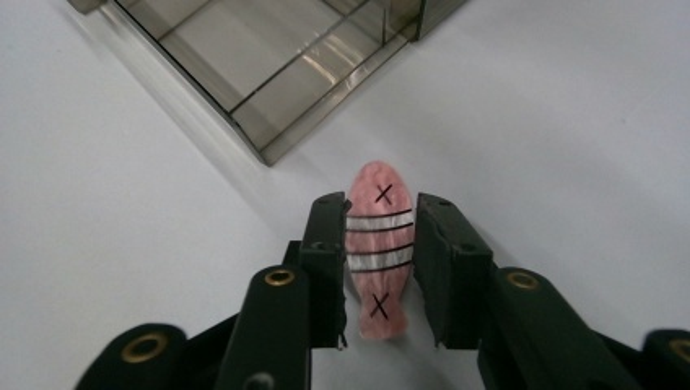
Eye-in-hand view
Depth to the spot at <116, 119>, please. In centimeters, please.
13.9 cm.
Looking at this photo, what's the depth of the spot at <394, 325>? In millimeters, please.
97 mm.
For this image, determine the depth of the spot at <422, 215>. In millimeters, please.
87 mm.
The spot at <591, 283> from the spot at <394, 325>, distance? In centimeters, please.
6.3 cm.
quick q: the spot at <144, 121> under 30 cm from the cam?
Yes.
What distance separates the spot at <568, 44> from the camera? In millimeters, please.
138 mm.
